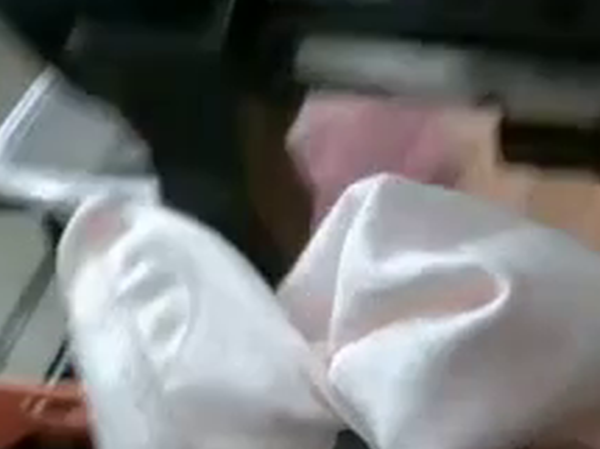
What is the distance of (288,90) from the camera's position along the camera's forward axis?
0.163 metres

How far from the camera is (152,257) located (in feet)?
0.414

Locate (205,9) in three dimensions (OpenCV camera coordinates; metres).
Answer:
(-0.015, -0.033, 0.145)

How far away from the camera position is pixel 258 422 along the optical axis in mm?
107

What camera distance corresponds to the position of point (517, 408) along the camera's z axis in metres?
0.086

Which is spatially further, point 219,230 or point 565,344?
point 219,230

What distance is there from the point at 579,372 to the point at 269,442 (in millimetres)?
38

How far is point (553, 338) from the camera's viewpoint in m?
0.088

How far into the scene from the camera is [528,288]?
3.44 inches

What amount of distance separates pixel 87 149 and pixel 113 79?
1.064 ft

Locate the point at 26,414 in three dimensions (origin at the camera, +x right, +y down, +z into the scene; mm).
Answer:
(-139, 97, 455)

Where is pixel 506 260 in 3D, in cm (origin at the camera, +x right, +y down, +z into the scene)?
(2.0, 0.4, 8.8)

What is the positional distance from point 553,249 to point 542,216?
1.287ft

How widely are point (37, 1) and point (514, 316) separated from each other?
3.70 inches

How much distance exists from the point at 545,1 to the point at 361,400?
0.078 meters

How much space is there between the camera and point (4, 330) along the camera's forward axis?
2129 millimetres

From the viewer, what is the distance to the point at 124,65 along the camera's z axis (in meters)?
0.140

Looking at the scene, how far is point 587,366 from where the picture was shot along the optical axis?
0.089m

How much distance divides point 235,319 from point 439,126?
1.289 ft

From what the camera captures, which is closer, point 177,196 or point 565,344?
point 565,344
